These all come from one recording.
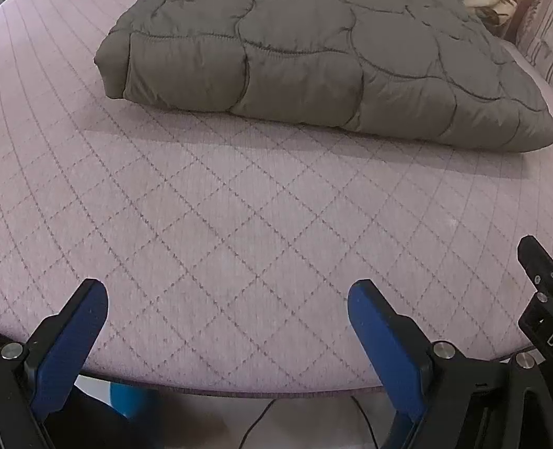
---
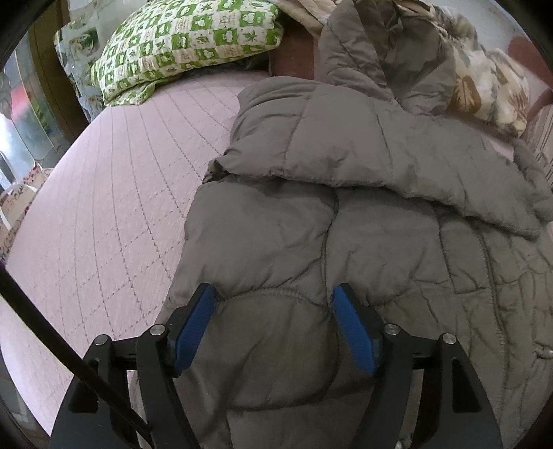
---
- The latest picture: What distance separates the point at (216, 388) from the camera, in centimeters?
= 8.2
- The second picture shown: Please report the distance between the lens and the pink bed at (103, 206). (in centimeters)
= 19.2
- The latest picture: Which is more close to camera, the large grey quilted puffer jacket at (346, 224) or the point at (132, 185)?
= large grey quilted puffer jacket at (346, 224)
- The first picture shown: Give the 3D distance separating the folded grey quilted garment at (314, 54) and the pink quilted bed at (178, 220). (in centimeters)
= 17.0
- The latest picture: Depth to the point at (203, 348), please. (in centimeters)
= 9.5
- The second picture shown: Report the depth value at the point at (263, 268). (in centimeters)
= 11.6
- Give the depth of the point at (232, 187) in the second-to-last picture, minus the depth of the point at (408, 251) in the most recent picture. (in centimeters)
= 13.5
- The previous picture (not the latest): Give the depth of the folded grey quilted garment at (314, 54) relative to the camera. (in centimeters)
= 23.2
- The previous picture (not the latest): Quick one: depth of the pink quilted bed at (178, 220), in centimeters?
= 23.0
